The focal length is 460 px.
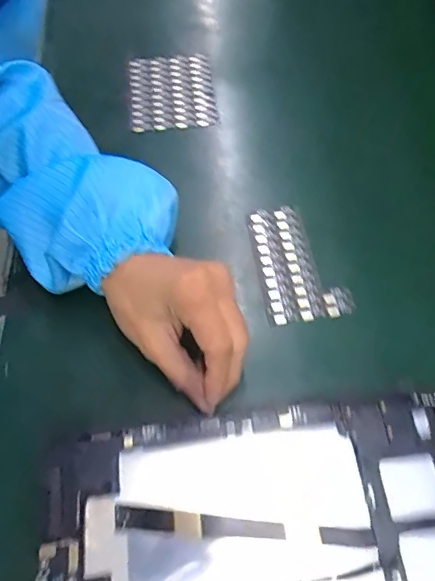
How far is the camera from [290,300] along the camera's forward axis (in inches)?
13.46

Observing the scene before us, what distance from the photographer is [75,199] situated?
1.028 feet

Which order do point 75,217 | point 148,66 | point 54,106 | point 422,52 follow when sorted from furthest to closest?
point 422,52
point 148,66
point 54,106
point 75,217

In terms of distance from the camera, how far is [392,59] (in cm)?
73.8

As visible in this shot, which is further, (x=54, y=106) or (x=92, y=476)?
(x=54, y=106)

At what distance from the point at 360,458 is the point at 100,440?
0.15 m

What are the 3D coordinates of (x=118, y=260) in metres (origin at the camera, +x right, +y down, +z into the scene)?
(-0.064, -0.020, 0.298)

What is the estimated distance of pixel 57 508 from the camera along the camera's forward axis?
0.858ft

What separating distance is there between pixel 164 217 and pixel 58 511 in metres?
0.20

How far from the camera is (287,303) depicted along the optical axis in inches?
13.43

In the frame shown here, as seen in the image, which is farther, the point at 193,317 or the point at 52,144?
the point at 52,144

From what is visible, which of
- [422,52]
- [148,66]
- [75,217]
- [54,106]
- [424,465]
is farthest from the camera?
[422,52]

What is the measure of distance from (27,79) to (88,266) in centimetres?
16.8

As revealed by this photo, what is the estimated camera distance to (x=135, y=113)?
436 millimetres

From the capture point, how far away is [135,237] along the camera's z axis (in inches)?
12.19

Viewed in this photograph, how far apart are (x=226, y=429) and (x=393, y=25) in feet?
2.26

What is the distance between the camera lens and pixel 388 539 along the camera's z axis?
24.8cm

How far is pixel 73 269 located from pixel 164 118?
0.675ft

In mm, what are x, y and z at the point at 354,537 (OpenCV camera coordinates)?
(74, 134, 250)

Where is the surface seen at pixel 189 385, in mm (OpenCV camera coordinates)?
(-18, 59, 287)

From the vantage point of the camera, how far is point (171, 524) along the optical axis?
25.5 cm

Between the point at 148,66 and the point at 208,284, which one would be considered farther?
the point at 148,66

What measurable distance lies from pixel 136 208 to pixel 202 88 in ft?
0.63
